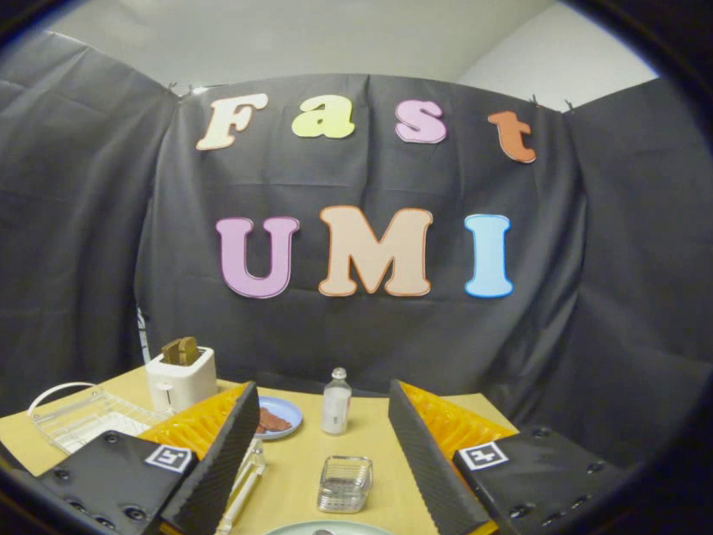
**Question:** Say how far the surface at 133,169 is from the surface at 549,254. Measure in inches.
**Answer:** approximately 63.2 in

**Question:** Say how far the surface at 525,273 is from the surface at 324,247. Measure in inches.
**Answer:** approximately 26.4 in

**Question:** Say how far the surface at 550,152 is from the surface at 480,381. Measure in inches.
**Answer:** approximately 40.7 in

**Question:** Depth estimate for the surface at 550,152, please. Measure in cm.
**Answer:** approximately 85.1 cm

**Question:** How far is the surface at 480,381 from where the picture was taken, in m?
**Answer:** approximately 0.787 m

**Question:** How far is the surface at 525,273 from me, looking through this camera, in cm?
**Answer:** approximately 81.7 cm

